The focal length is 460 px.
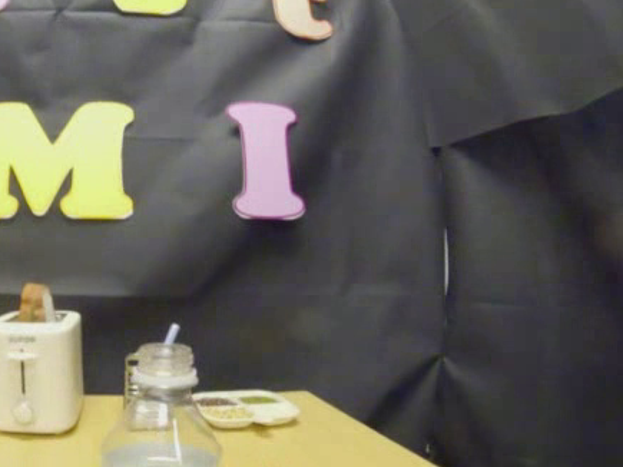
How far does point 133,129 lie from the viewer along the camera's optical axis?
0.892m

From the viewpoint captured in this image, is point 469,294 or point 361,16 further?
point 361,16

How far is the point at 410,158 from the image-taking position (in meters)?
1.120

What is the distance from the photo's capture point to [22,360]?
44.8cm

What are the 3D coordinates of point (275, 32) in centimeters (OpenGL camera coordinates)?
(-4.0, 59.7, -109.6)

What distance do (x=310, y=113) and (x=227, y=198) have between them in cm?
32.4

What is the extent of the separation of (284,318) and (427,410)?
454mm

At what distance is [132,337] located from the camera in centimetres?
79.9

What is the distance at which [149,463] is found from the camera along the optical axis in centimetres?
16.7

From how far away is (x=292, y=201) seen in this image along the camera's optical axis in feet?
3.246

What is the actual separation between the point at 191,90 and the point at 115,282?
51.7 centimetres

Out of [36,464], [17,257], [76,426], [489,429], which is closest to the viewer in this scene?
[36,464]

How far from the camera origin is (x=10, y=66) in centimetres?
79.4

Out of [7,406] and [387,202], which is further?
[387,202]

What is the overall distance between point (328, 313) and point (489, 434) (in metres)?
0.495

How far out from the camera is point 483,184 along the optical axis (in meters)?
1.019

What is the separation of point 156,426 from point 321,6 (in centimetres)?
132.1

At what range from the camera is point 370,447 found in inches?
20.96

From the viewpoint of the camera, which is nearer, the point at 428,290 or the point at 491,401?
the point at 491,401

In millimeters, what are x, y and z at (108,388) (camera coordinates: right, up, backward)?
(-371, -335, -758)

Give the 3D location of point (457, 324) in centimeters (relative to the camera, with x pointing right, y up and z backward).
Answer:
(35.8, -22.0, -103.6)

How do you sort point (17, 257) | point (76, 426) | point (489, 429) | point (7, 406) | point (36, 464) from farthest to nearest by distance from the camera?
point (489, 429)
point (17, 257)
point (76, 426)
point (7, 406)
point (36, 464)

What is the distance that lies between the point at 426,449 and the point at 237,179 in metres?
0.849
